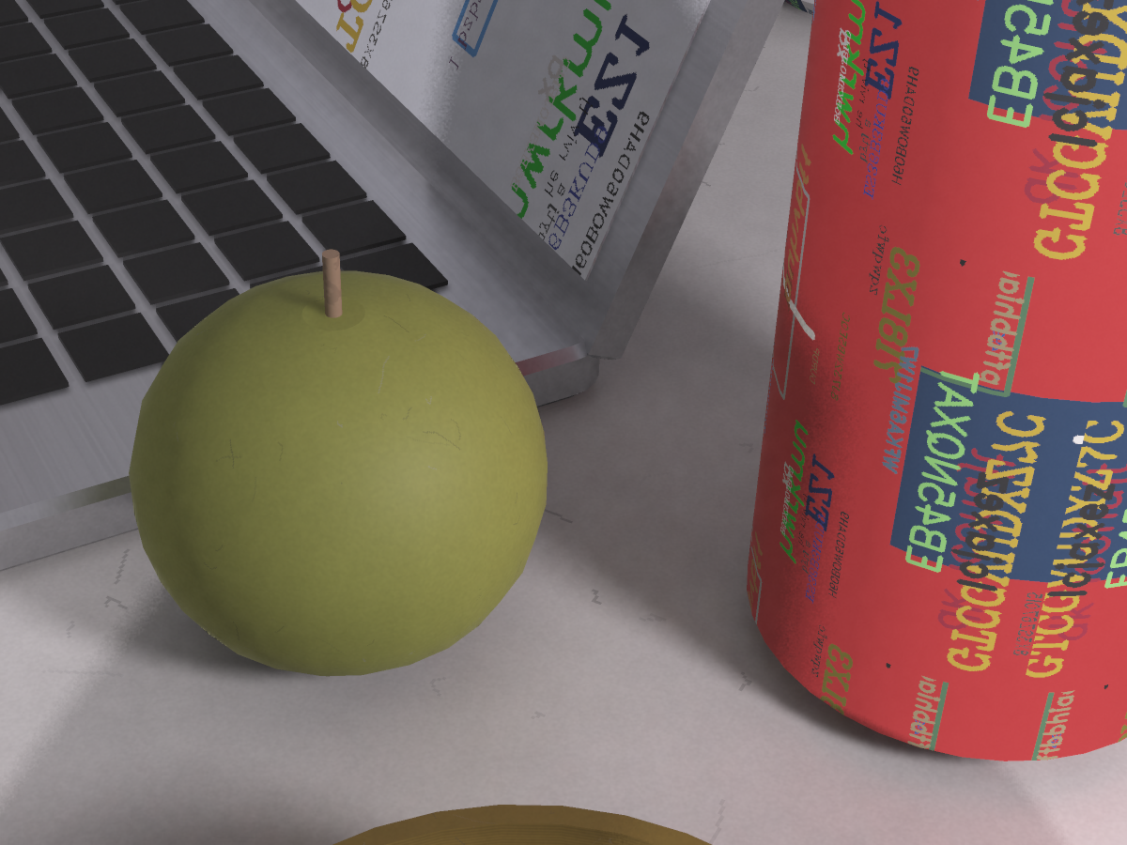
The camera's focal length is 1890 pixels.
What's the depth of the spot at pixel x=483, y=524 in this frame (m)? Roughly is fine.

0.27 metres

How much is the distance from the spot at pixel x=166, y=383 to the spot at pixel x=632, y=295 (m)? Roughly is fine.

0.11 metres

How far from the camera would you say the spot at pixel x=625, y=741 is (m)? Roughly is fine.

0.29 metres

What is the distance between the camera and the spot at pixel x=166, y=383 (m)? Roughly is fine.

0.28 metres

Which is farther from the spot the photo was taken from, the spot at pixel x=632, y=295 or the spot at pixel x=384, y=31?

the spot at pixel x=384, y=31

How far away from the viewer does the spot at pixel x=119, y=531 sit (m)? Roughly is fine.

0.32 metres

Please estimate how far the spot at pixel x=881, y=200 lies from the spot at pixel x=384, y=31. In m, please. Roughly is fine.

0.21 metres

